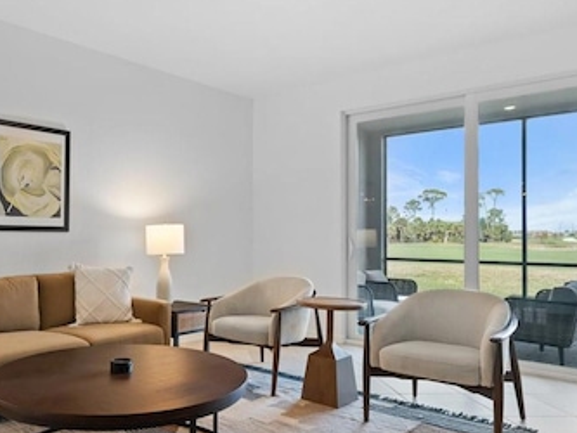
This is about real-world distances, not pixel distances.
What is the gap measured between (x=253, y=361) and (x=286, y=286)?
822 mm

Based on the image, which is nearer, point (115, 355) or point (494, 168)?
point (115, 355)

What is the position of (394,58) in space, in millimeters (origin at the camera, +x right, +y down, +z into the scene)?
(884, -1386, 4980)

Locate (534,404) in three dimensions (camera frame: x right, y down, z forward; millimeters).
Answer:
(1548, 1219, 3747)

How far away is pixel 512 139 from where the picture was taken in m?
4.78

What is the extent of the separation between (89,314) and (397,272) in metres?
2.96

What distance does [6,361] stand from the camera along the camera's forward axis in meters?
2.70

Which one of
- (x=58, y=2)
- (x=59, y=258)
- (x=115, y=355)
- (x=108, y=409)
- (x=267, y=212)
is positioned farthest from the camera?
(x=267, y=212)

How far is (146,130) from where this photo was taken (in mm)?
4843

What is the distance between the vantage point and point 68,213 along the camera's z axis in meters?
4.10

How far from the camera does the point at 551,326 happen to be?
457 centimetres

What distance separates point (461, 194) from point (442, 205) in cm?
19

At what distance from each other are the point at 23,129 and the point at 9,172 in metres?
0.35

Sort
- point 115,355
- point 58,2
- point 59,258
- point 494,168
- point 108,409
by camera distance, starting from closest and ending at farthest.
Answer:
point 108,409, point 115,355, point 58,2, point 59,258, point 494,168

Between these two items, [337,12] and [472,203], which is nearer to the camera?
[337,12]

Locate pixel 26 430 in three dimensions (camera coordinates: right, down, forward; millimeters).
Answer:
(-1452, 1191, 2745)

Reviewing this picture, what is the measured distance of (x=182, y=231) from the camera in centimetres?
459

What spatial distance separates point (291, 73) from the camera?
5.32 meters

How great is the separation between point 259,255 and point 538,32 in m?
3.24

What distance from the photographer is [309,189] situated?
18.7 ft

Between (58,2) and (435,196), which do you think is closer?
(58,2)

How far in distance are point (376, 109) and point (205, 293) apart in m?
2.47

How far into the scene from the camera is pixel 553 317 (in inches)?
180
